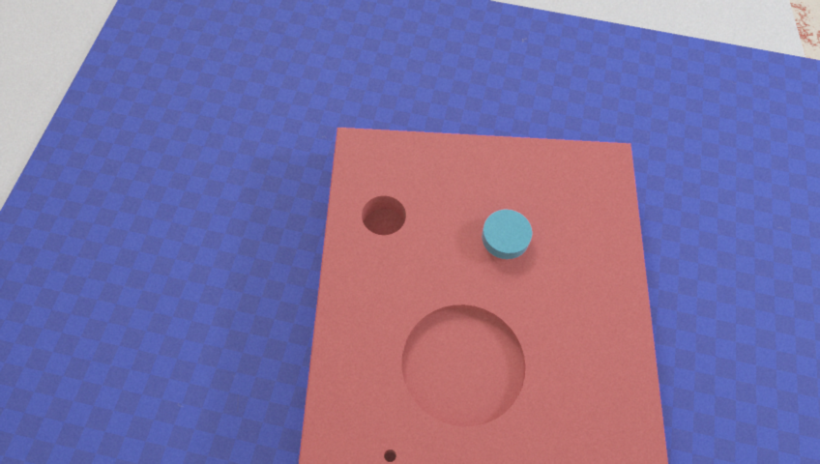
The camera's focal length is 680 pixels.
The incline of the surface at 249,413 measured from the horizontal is 0°.
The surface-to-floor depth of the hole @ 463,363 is 0.004 meters.
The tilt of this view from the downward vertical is 26°.
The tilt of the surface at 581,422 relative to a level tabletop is 0°.
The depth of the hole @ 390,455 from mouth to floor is 0.006 meters.
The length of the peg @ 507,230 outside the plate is 0.006 meters.
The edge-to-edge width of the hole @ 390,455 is 0.004 meters.
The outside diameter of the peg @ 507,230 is 0.020 meters.
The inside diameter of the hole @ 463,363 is 0.047 meters.
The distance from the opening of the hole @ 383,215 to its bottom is 0.012 meters.
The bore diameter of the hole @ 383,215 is 0.019 meters.
